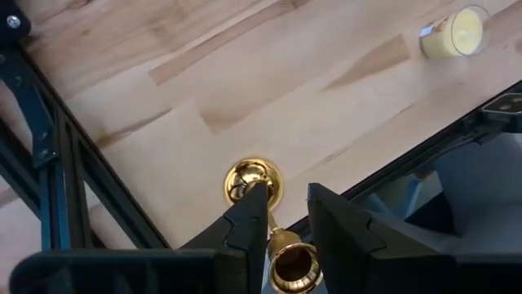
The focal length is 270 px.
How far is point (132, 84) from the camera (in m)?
0.263
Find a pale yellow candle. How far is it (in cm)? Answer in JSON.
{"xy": [452, 37], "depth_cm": 27.9}
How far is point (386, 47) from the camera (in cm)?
30.7
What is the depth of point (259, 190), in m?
0.093
